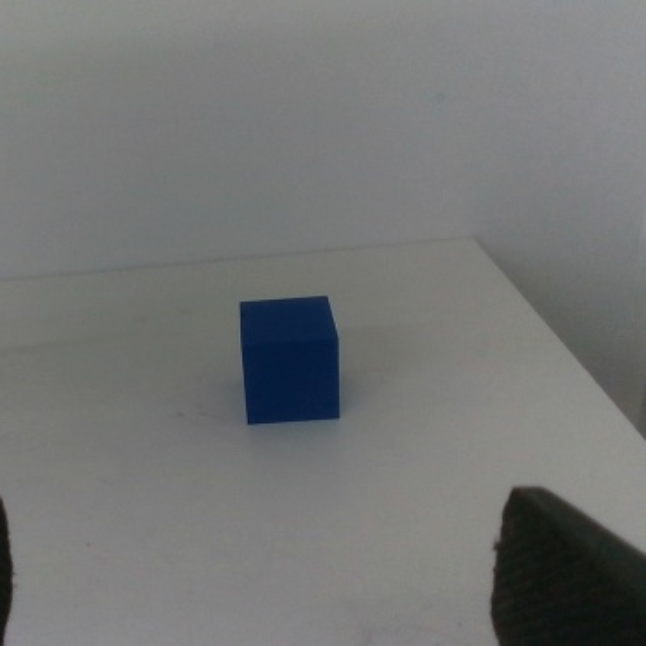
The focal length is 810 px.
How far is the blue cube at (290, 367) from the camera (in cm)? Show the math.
True size ≈ 7.0 cm
Edge pixels: (286, 298), (294, 420)
Apparent size = √((294 − 286)² + (420 − 298)²) = 122 px
Distance = focal length × true size ÷ apparent size = 810 × 7.0 ÷ 122 = 46.5 cm
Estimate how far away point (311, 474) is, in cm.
40.5
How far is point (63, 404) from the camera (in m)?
0.485
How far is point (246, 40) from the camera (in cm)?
59.2
